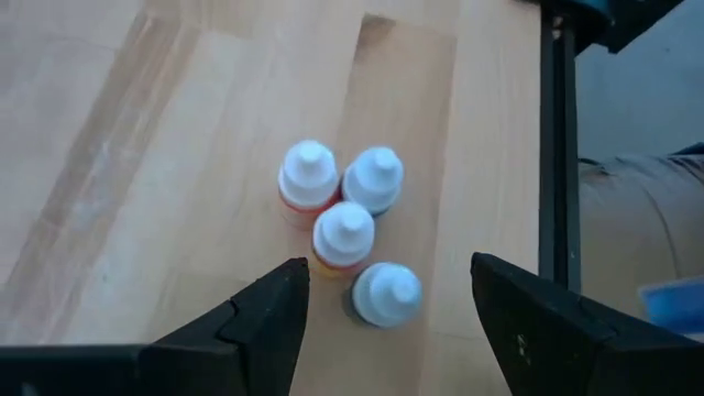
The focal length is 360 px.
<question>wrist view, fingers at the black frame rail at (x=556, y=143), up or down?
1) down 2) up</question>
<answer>2</answer>
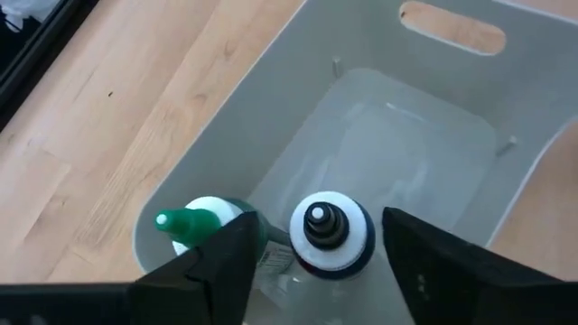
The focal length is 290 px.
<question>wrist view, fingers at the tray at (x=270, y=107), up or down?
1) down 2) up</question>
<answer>2</answer>
